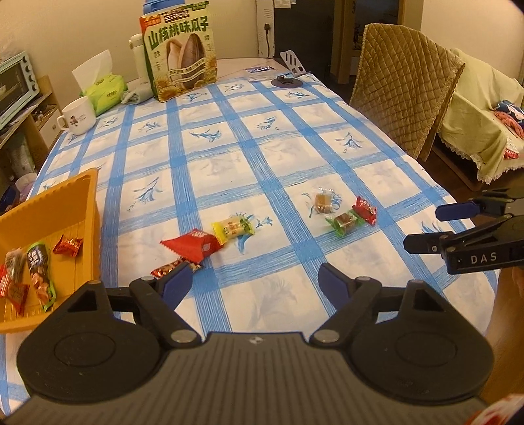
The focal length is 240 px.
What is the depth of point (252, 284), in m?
0.242
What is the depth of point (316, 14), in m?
0.804
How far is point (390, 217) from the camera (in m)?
0.290
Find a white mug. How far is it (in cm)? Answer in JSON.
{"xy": [79, 116], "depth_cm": 46.8}
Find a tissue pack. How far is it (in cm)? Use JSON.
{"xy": [105, 88], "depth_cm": 55.6}
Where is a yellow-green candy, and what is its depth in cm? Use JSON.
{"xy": [233, 228], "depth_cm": 27.8}
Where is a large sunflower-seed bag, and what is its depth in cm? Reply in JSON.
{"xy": [180, 56], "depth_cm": 51.2}
